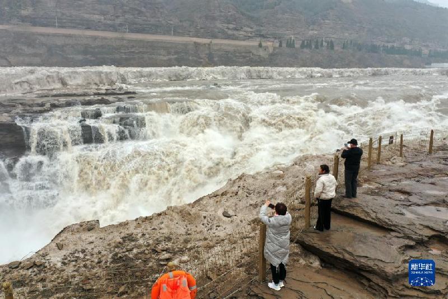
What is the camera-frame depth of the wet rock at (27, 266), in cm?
615.6
